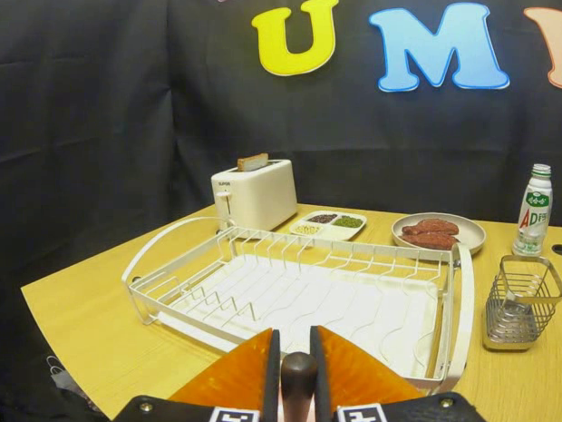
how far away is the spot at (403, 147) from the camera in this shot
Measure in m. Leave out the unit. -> 0.741
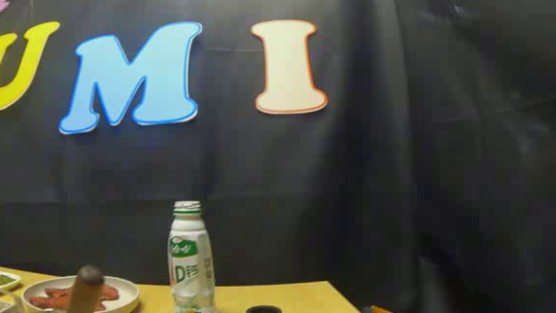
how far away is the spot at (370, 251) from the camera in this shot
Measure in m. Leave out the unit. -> 0.670
